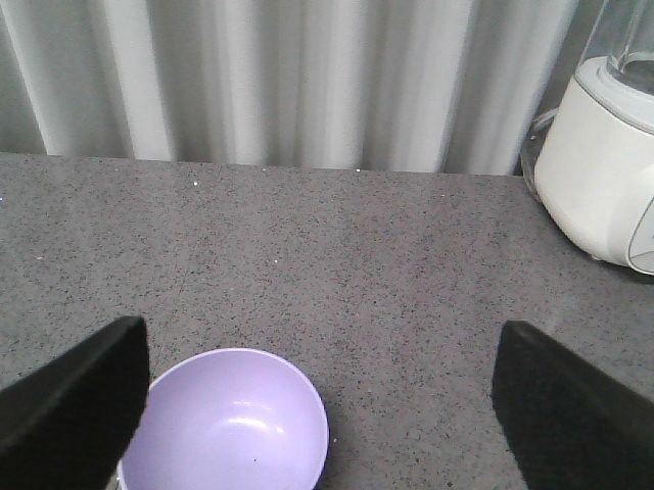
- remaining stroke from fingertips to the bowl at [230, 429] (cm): 20
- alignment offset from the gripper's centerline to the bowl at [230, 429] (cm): left 7 / down 21
